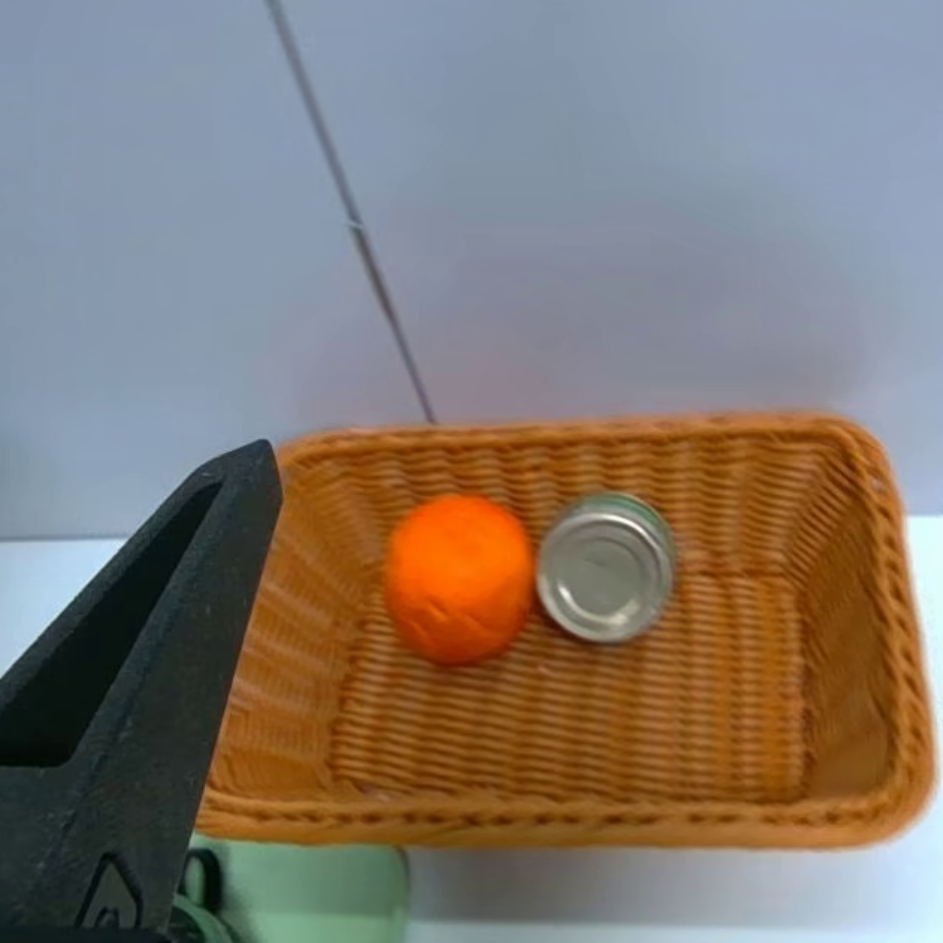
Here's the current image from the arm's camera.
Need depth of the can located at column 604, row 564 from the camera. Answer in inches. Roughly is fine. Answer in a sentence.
In camera coordinates, the can located at column 604, row 564 has a depth of 18 inches.
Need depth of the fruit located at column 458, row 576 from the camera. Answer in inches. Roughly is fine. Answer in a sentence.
In camera coordinates, the fruit located at column 458, row 576 has a depth of 17 inches.
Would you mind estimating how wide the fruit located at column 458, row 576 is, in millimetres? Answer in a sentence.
The width of the fruit located at column 458, row 576 is 68 millimetres.
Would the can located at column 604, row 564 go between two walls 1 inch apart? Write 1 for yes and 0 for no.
0
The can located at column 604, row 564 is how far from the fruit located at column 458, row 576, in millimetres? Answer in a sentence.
Between the fruit located at column 458, row 576 and the can located at column 604, row 564, the distance is 68 millimetres.
